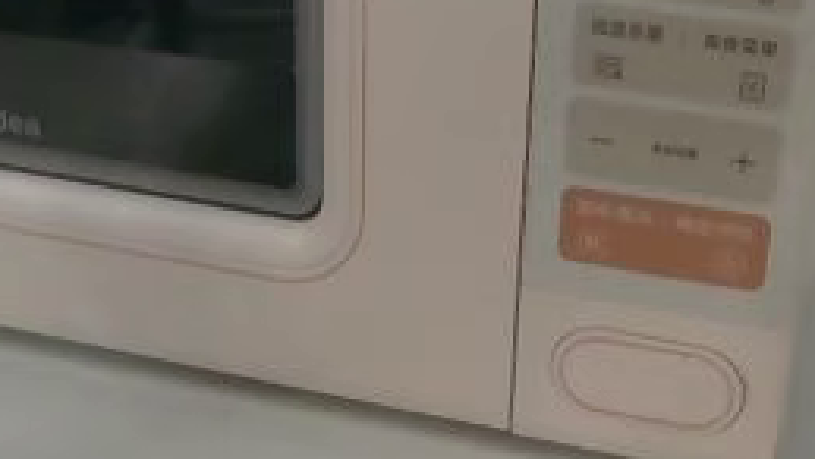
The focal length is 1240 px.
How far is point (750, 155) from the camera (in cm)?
33.2
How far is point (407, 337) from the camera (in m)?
0.38
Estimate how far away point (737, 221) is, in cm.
34.0
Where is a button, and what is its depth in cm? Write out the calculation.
Pixel: (671, 381)
Edge pixels: (551, 361), (743, 396)
Apparent size = sqrt((743 - 551)**2 + (396 - 361)**2) = 195 px
Physical size ~ 5.7 cm
Depth = focal length * physical size / apparent size = 1240 * 5.7 / 195 = 36.2 cm
